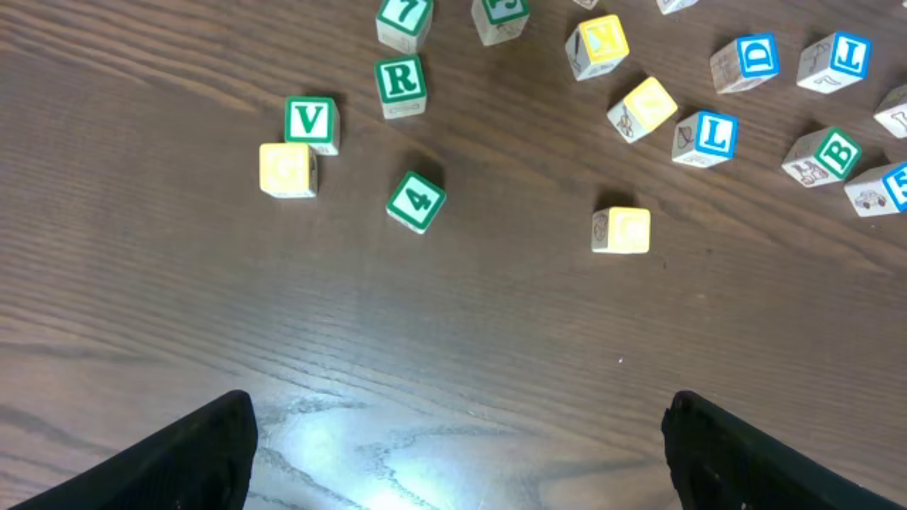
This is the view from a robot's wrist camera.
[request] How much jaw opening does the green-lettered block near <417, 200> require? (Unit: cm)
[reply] 2.9 centimetres
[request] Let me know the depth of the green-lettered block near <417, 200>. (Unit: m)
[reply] 0.300 metres
